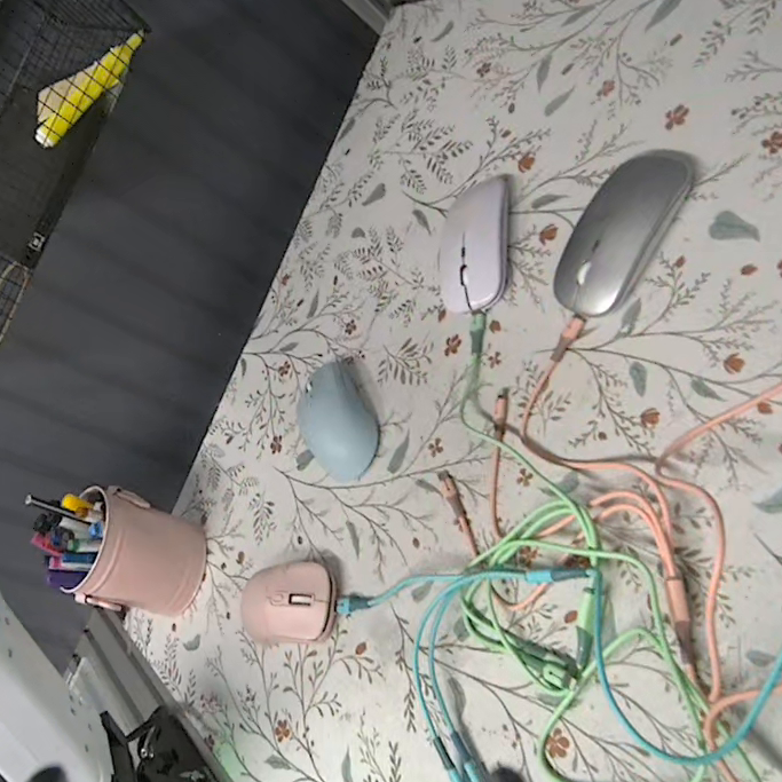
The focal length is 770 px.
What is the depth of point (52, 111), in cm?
62.8
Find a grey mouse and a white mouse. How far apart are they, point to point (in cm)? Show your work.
Grey mouse: pixel (625, 220), depth ≈ 50.1 cm
White mouse: pixel (472, 243), depth ≈ 60.8 cm
Offset in the image plane ≈ 7.4 cm
Depth offset = 60.8 - 50.1 = 10.7 cm
Distance = √(offset in the image plane² + depth offset²) = √(7.4² + 10.7²) = 13.0 cm
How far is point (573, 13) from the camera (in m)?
0.64
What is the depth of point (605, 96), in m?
0.58
